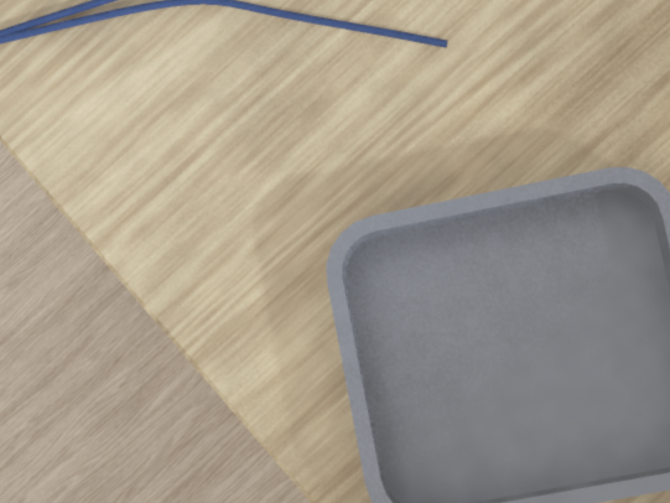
Tell me whether the spot at (176, 466) is closer to the camera than the spot at (240, 378). True or false?
False
How much farther from the camera is the spot at (263, 497) than the spot at (425, 314)? A rough figure will do.
804mm
how far between the spot at (425, 314) and the tray near (525, 351)
A rough figure will do.
45mm
How much distance separates the camera from the tray near (525, 351)? A rough figure will do.
479mm
What distance separates the spot at (328, 289) from the camera? A rough figure will do.
471mm
What's the length of the vector from the spot at (639, 237) to the spot at (240, 378)? A rough figure will do.
182mm
